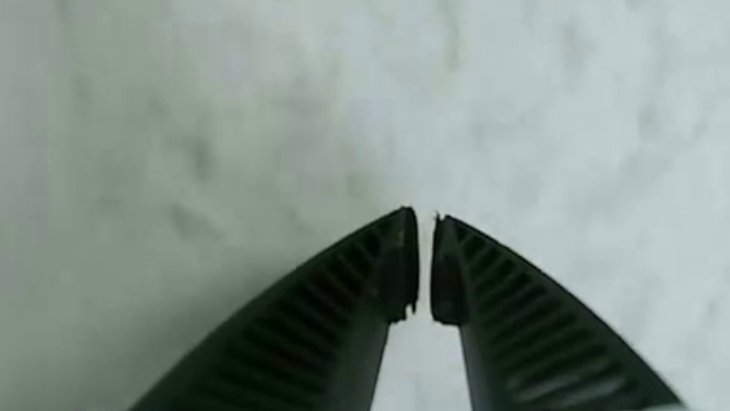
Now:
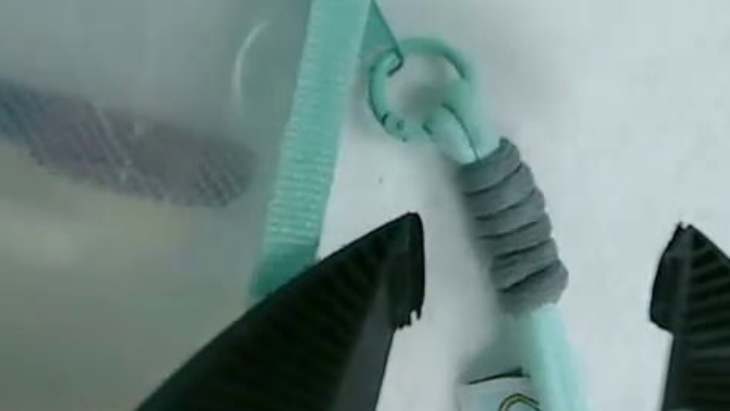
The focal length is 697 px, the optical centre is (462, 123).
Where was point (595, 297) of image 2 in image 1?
out of view
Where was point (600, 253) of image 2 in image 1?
out of view
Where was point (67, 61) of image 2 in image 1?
out of view
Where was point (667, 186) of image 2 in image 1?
out of view
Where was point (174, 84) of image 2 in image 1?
out of view
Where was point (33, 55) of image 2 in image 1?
out of view
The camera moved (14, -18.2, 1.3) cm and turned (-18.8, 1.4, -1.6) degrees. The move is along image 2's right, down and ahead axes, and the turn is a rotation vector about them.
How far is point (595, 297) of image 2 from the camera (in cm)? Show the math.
Match in image 1: out of view, so can't triangulate
Estimated depth: about 18.8 cm
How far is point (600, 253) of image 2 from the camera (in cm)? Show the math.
Match in image 1: out of view, so can't triangulate
Estimated depth: about 18.7 cm
